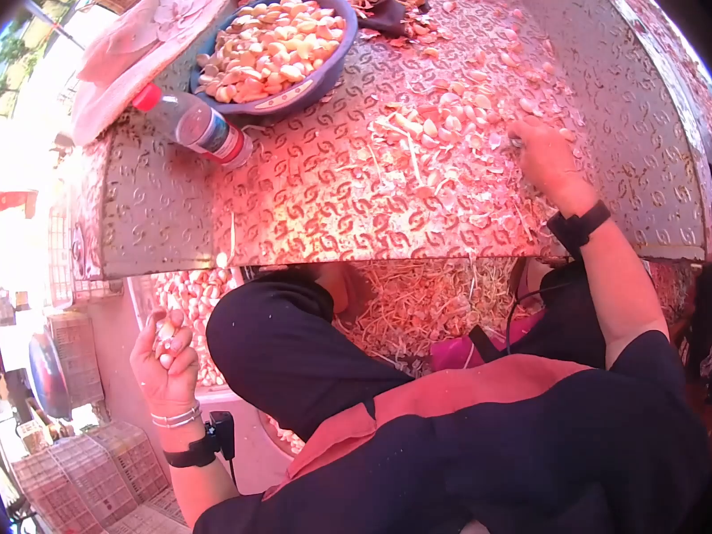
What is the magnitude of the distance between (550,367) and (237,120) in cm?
57.8

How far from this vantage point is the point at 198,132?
10.71 inches

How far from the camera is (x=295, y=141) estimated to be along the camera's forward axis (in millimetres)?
391

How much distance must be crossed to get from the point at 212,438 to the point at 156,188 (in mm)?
338

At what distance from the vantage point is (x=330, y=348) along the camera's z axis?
14.34 inches

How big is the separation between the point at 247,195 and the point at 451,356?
1.782 feet

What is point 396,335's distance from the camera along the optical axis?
714mm

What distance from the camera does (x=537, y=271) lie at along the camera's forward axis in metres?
0.577

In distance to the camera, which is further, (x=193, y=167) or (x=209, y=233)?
(x=209, y=233)

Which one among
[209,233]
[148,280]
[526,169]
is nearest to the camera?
[526,169]

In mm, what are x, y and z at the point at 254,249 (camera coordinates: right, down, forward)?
(-155, -28, 402)

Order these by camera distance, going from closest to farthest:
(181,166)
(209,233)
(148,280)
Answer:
(181,166) < (209,233) < (148,280)

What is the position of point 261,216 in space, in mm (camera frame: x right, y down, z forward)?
(-145, -78, 400)

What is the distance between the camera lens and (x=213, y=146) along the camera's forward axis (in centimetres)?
30.8

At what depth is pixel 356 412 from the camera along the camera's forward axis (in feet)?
0.952

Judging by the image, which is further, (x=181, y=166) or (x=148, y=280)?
(x=148, y=280)

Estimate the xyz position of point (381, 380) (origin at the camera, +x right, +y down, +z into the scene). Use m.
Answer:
(0.039, 0.165, 0.375)

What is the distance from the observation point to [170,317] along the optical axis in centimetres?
25.6

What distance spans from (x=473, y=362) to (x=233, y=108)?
66.7 centimetres

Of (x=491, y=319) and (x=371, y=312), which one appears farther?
(x=371, y=312)

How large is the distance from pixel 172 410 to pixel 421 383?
293 mm

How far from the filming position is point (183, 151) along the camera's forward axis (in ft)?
1.090

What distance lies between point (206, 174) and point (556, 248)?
565mm
